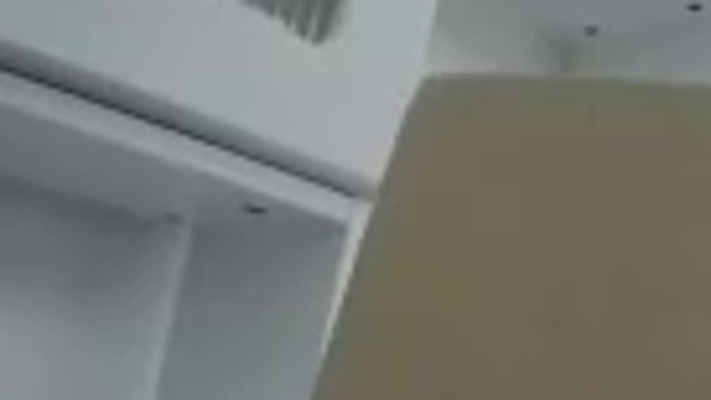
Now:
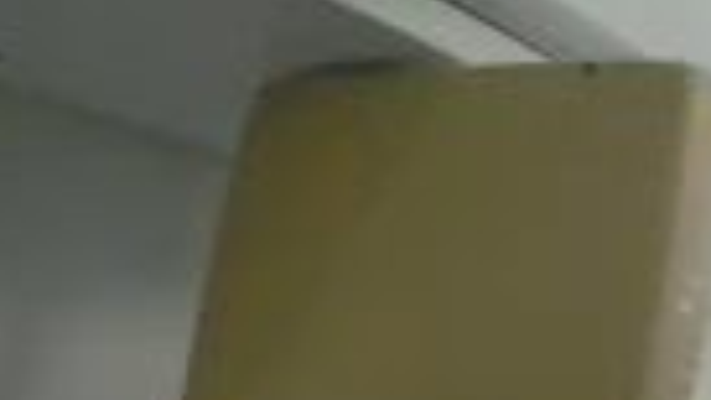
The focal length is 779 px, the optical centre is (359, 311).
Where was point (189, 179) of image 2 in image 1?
[64, 223]
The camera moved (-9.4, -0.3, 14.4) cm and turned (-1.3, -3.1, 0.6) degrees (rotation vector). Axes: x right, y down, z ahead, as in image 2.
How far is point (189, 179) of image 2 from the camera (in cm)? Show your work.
In image 1: (64, 223)
Lens distortion: too large to triangulate
Depth ≈ 41.0 cm
